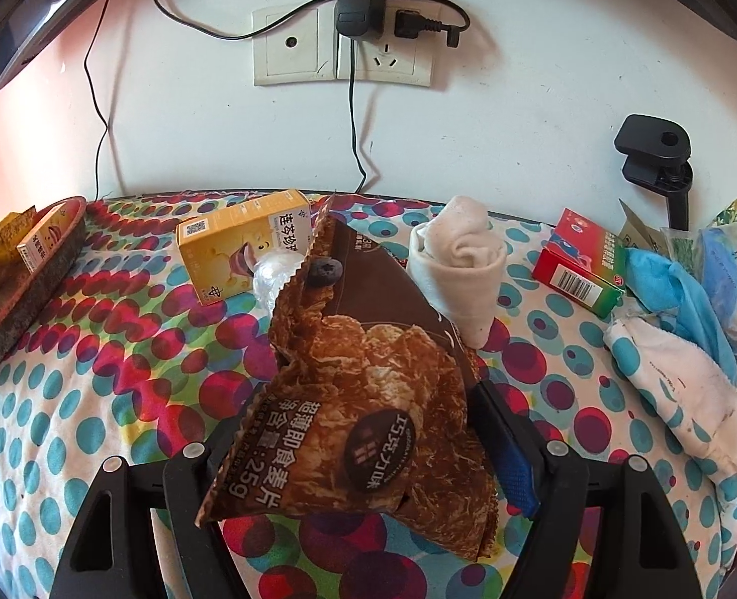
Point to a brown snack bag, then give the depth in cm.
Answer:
[360,407], 7.4 cm

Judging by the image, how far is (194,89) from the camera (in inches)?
9.25

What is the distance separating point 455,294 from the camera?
0.140 m

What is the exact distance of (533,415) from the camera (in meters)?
0.132

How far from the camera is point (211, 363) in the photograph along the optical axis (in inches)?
6.03

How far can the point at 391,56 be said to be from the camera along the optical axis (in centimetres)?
20.1

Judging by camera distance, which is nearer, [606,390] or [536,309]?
[606,390]

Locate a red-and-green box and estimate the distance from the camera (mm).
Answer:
[584,261], 184 mm

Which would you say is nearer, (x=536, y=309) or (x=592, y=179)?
(x=536, y=309)

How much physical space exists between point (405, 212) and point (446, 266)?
0.152 metres

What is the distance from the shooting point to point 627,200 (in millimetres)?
244

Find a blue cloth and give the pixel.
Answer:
(677, 286)

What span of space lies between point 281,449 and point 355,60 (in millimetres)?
281

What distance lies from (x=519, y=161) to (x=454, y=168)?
6.7 centimetres

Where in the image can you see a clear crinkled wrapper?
[275,278]

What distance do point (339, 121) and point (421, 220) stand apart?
12.5 centimetres

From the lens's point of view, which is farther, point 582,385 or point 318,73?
point 318,73

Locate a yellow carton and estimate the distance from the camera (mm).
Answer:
[235,243], 170 mm

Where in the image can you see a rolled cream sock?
(458, 266)

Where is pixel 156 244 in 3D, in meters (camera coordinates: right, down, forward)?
(-0.201, -0.051, 0.235)

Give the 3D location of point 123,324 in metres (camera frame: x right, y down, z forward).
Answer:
(-0.175, 0.018, 0.167)

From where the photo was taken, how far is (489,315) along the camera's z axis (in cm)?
15.0

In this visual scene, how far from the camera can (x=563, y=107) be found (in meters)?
0.203
